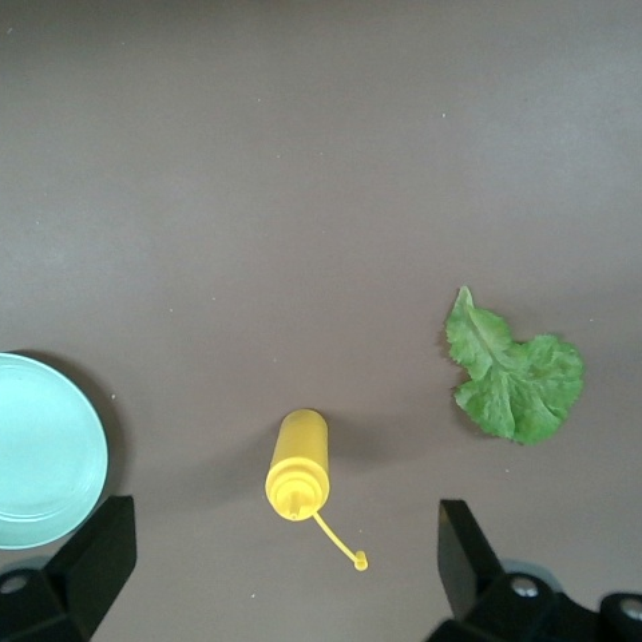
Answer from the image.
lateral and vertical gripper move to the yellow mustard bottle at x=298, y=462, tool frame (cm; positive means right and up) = -0.7, -6.9
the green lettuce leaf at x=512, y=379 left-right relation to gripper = right
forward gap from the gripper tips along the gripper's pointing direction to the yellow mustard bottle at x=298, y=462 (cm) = 21.4
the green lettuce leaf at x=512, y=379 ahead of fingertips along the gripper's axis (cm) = 34.0
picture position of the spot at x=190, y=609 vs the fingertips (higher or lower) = lower
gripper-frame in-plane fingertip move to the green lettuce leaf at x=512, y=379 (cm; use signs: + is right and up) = 19.8, -3.5
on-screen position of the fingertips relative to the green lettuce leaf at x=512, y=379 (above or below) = below
